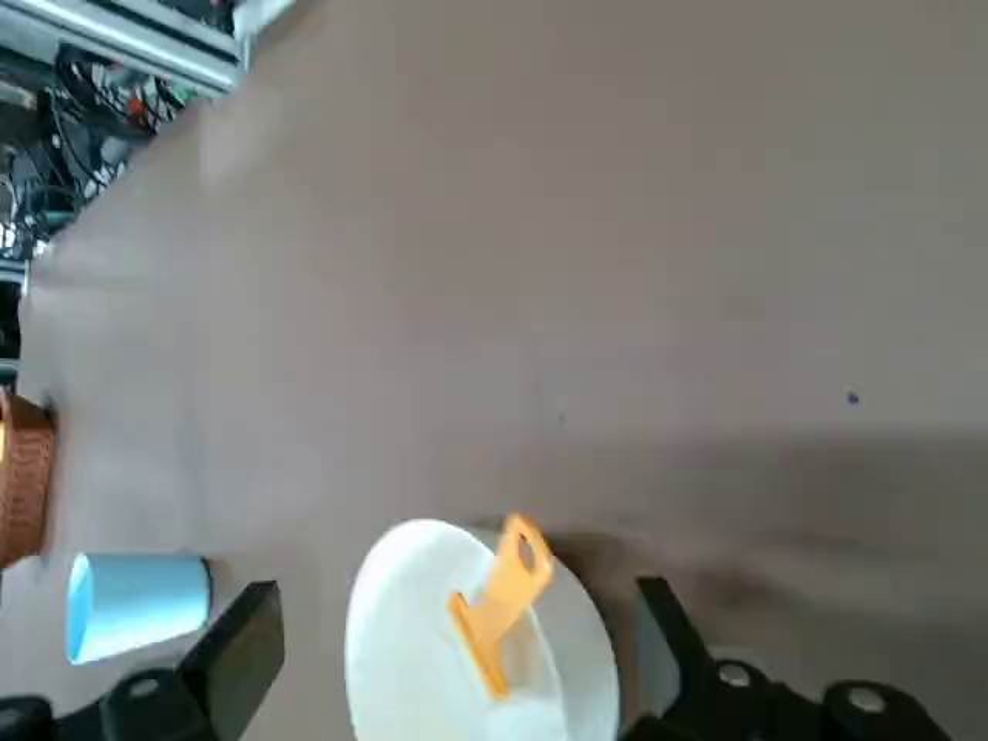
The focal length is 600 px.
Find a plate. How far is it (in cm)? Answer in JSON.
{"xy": [416, 618], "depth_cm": 24.5}
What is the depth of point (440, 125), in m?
0.31
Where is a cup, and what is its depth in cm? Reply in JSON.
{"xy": [135, 602], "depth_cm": 42.6}
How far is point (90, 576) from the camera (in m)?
0.42
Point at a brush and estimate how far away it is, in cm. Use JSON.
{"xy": [504, 599], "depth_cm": 20.2}
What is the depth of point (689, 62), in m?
0.21
